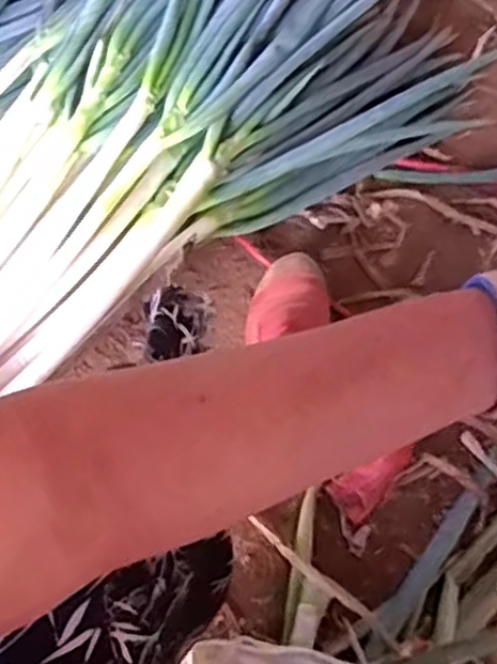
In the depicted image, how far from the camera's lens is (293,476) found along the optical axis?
1.120ft

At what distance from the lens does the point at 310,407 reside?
0.333 meters

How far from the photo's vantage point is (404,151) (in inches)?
39.39

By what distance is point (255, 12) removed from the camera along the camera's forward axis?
33.60 inches

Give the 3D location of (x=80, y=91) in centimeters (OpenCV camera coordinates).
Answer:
(-19.3, -27.5, 82.2)

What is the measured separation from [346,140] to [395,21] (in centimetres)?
28.6

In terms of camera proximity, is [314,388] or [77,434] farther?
[314,388]

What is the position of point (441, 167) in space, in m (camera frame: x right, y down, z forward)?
(0.251, -0.219, 1.010)

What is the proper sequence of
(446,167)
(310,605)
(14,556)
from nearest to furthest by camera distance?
(14,556) < (310,605) < (446,167)

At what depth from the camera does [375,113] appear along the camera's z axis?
0.857 metres

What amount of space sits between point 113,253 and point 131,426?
21.63 inches

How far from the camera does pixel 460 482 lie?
830 mm

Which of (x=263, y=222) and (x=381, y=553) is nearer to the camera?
(x=381, y=553)

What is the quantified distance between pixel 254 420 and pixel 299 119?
0.638m

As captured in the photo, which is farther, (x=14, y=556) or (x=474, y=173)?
(x=474, y=173)

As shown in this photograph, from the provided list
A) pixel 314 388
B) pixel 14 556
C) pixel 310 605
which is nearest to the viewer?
pixel 14 556

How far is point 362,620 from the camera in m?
0.765

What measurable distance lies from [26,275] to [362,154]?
1.453 ft

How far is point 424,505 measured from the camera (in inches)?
32.59

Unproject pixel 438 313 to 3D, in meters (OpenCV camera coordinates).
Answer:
(0.089, -0.009, 0.367)

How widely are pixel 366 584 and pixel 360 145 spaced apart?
499mm

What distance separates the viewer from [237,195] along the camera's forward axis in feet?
2.774

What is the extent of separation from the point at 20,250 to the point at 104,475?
56.4 cm
